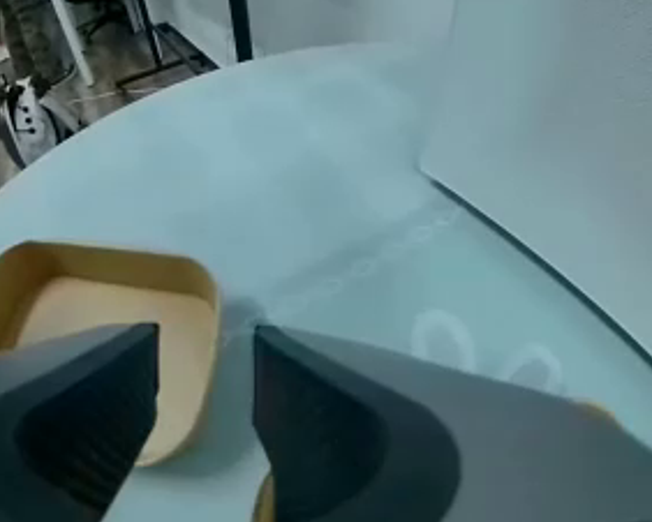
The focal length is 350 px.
What depth would a depth sensor at the camera report for the spot at (417, 199)? Use centimetres.
=> 28.5 cm
depth from camera for the spot at (493, 319)
Use centimetres.
=> 23.5 cm
So how far away from us is the spot at (183, 213) in this picture? Use centimetres.
=> 26.3 cm
The spot at (269, 5) nearer to the lens than the spot at (304, 213)? (Y/N)
=> N
i need the depth for the spot at (507, 368)
Use centimetres.
=> 21.9 cm
Camera distance of the spot at (232, 91)? Use centimetres.
=> 36.4 cm
Give an estimate of the distance between the spot at (232, 91) and the spot at (493, 319). Use centimetres.
=> 34.1 cm
